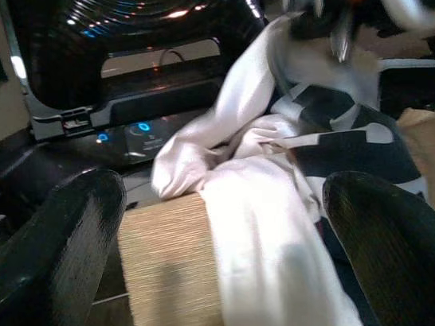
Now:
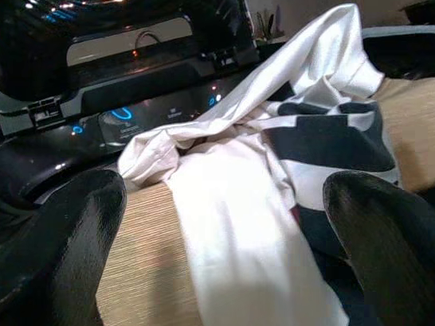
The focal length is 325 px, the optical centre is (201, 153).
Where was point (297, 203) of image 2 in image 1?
[322, 217]
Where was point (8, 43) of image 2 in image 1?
[48, 55]
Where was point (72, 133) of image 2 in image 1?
[98, 142]
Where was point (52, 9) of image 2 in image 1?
[91, 26]
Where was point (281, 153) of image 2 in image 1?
[307, 170]
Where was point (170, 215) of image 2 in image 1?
[203, 224]
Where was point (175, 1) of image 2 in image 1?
[205, 23]
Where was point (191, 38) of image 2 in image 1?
[216, 59]
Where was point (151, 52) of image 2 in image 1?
[179, 69]
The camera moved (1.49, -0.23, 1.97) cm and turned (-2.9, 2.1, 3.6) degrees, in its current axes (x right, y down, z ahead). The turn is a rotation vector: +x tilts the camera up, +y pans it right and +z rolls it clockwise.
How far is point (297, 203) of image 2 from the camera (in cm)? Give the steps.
Match in image 1: (322, 217)
Lens distortion: small
Corrected for the turn = (322, 217) rotated by (2.9, -2.1, -3.6) degrees = (311, 192)
Shift in x = 311 − 297 = 14 px
Pixels from centre = 311 − 201 = 110 px
Depth = (focal length × move right − pixels from centre × move ahead) ÷ shift = (325 × 1.49 − 110 × 1.97) ÷ 14 = (484.25 − 216.7) ÷ 14 = 267.55 ÷ 14 = 19.1 cm
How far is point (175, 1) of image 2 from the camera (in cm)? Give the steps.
Match in image 1: (205, 23)
Lens distortion: small
Corrected for the turn = (205, 23) rotated by (2.9, -2.1, -3.6) degrees = (184, 4)
Shift in x = 184 − 175 = 9 px, too small to triangulate
Depth by eye ≈ 55.5 cm
